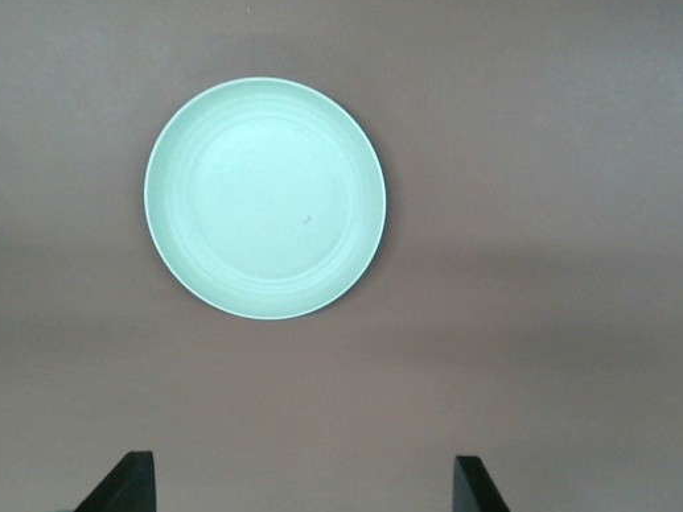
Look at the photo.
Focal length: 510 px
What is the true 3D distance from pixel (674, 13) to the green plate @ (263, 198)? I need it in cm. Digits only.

41.4

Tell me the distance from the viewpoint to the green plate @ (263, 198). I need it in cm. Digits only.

50.1

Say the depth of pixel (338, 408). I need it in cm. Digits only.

55.4

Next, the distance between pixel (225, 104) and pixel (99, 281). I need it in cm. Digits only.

22.5

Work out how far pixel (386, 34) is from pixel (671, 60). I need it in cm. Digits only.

26.7

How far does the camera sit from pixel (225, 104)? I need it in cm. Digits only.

47.3

